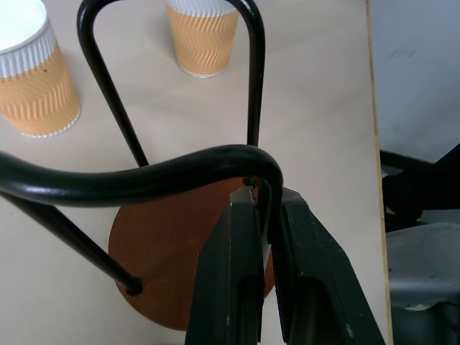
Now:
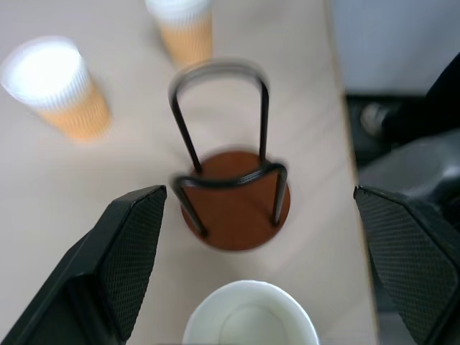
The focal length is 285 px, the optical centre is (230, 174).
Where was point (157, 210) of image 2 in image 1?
on the gripper
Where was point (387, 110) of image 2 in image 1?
[389, 172]
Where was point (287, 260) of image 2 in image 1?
out of view
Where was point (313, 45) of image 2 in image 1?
[350, 83]
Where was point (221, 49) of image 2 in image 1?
[239, 62]
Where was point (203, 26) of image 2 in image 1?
[225, 25]
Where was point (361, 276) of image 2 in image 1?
out of view
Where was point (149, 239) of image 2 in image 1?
on the gripper
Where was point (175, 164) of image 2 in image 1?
hidden
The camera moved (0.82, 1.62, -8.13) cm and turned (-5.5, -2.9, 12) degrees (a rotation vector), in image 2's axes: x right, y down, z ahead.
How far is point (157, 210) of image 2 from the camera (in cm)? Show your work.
Same point in image 1: it moves with the camera, so can't triangulate
Depth by eye ~ 9.6 cm
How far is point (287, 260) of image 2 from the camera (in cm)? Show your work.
Same point in image 1: out of view, so can't triangulate
Depth by eye ~ 24.2 cm
